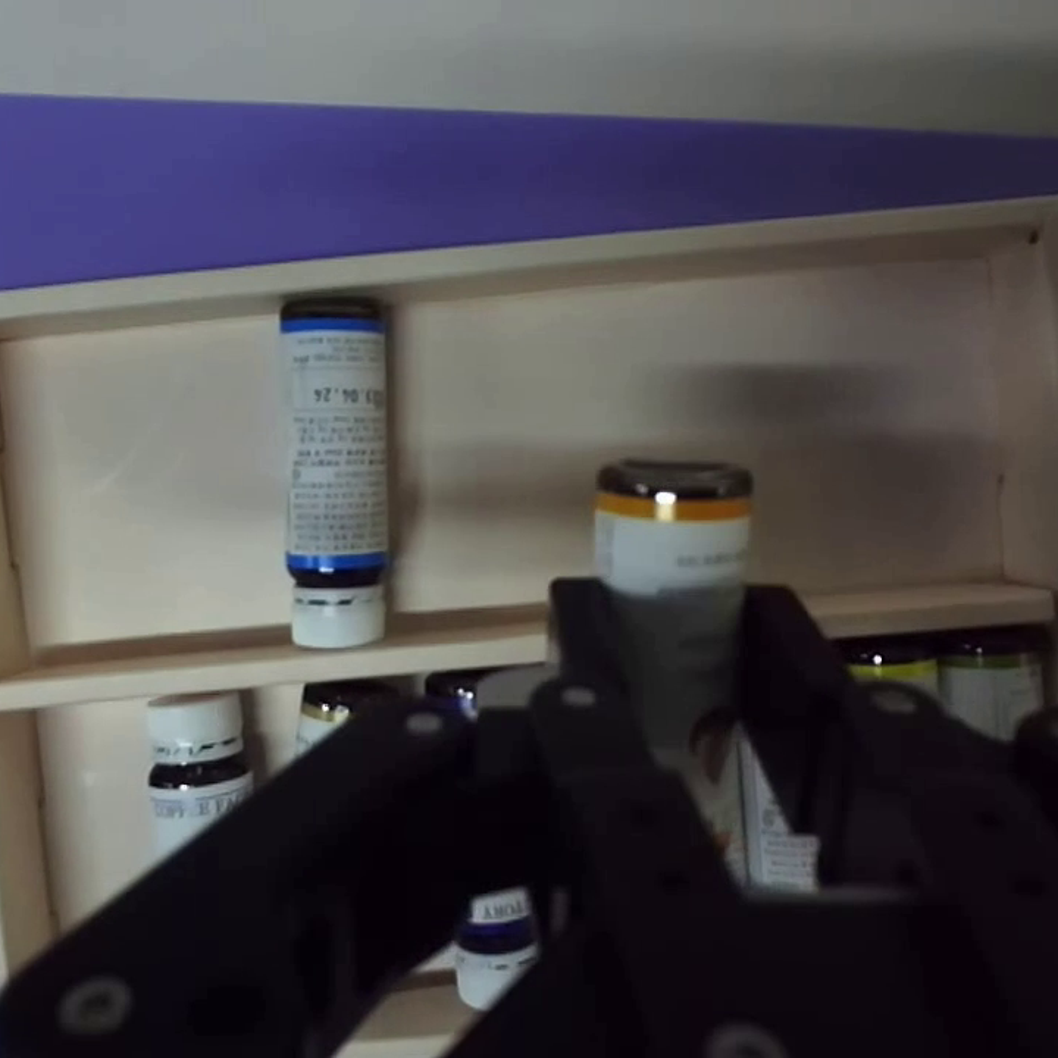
(1) The single blue-banded bottle seen at (335, 454) less wide than 5 cm? Write 1 for yes and 0 for no.
Solution: 1
(2) How far does the camera sit from the single blue-banded bottle seen at (335, 454) (centimeters)?
Solution: 23.9 cm
(3) Looking at this photo, what's the depth of the small bottle seen at (672, 551) (centimeters)?
Solution: 16.1 cm
